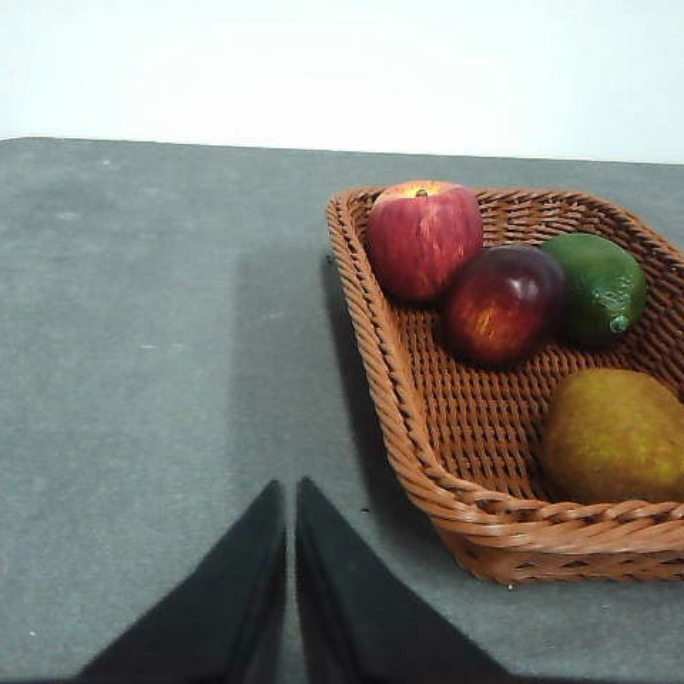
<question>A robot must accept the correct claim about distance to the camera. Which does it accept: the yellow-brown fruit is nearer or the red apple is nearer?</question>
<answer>the yellow-brown fruit is nearer</answer>
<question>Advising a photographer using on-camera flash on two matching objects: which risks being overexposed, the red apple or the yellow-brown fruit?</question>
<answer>the yellow-brown fruit</answer>
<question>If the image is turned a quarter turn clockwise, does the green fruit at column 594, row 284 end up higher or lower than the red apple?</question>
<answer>lower</answer>
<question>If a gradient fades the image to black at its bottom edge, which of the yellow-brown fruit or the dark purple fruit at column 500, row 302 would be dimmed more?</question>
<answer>the yellow-brown fruit</answer>
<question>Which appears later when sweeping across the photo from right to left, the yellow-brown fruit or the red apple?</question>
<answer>the red apple</answer>
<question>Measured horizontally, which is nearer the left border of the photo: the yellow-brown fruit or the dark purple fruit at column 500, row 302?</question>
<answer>the dark purple fruit</answer>
